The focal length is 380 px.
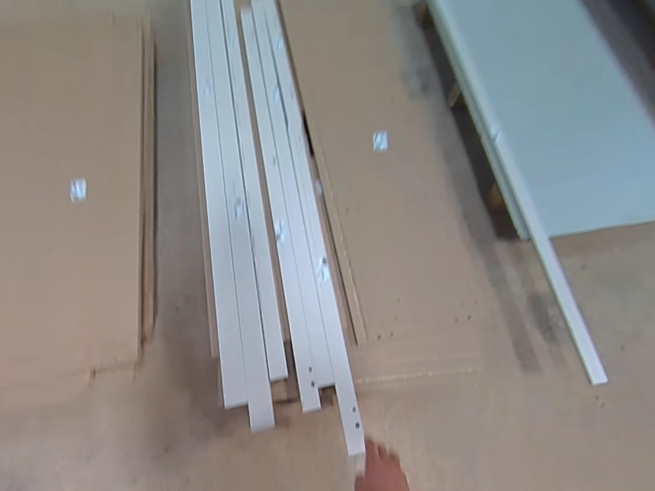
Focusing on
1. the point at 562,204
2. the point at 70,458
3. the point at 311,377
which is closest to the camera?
the point at 311,377

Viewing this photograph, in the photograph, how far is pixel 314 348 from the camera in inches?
35.32

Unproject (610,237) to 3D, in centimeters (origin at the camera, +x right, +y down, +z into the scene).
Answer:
(89.0, -2.7, 118.7)

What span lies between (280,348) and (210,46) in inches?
40.65

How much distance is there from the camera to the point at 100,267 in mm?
1040

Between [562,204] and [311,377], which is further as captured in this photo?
[562,204]

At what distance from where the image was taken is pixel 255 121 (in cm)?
115.8

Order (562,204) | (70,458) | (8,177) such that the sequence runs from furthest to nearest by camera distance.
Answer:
(562,204) → (8,177) → (70,458)

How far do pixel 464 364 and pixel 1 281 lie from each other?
1.215 metres

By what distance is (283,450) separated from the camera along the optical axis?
99.9cm

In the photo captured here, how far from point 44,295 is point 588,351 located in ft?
4.620

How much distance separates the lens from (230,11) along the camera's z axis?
1.343 m

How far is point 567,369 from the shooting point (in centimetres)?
103.7

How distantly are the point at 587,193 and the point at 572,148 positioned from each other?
165mm

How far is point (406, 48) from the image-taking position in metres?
1.642

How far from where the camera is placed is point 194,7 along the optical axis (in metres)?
1.348

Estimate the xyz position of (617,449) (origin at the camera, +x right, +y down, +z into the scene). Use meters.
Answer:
(0.727, 0.511, 0.961)

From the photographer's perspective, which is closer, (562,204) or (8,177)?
(8,177)

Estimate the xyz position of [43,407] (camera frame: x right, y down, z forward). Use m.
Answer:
(-0.741, 0.421, 1.013)

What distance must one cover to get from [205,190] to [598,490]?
4.127ft

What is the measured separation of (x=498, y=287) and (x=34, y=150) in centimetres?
149.7

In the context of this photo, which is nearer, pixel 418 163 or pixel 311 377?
pixel 311 377

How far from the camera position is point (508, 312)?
112.1 centimetres
